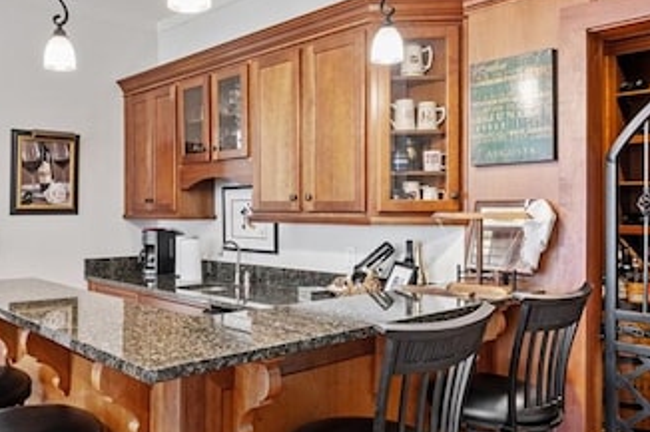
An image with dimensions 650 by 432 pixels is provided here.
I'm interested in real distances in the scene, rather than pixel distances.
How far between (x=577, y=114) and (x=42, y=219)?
337cm

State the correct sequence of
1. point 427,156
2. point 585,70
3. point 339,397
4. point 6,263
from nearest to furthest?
point 339,397 → point 585,70 → point 427,156 → point 6,263

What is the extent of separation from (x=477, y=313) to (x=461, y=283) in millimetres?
1018

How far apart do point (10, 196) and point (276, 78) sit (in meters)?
2.00

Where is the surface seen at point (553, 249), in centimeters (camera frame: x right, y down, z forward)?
(90, 13, 266)

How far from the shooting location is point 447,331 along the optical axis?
1531mm

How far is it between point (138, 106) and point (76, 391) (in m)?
2.79

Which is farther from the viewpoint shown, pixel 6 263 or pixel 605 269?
pixel 6 263

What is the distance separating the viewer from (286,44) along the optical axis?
3.42 meters

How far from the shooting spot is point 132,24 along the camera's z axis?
4.69 metres

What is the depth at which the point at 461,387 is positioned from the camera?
5.71 feet

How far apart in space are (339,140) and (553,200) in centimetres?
103

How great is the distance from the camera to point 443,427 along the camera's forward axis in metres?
1.74

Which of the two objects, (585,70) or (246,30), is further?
(246,30)

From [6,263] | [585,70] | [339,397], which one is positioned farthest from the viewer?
[6,263]

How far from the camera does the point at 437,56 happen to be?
3.00m

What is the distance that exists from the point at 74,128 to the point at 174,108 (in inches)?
31.6

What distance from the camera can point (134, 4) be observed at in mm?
4428

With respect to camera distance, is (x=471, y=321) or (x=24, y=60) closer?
(x=471, y=321)

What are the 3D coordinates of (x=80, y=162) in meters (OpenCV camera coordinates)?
(-1.78, -0.39, 4.40)

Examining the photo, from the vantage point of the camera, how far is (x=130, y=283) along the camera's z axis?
4092 millimetres

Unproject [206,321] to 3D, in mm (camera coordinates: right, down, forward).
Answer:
(-356, 312, 1838)

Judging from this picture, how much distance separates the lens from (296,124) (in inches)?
133
